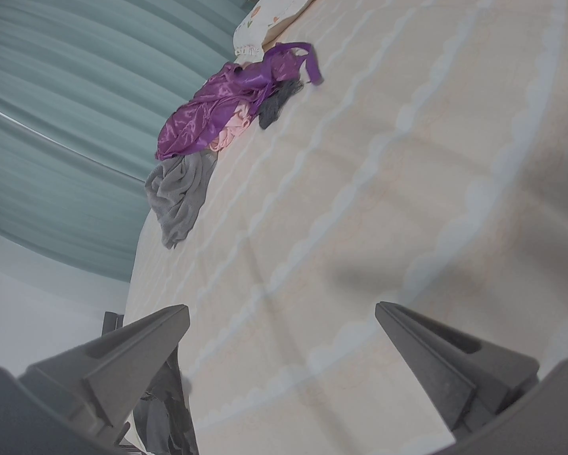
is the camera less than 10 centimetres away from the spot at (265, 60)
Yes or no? no
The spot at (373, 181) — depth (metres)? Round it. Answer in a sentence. Looking through the camera, the spot at (373, 181) is about 0.13 metres away.
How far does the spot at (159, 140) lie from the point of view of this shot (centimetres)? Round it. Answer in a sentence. The z-distance from the camera to the spot at (159, 140) is 40 centimetres.
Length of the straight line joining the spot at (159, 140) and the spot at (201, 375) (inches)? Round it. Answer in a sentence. Going straight from the spot at (159, 140) to the spot at (201, 375) covers 18 inches.
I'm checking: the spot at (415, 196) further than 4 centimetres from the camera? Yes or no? yes
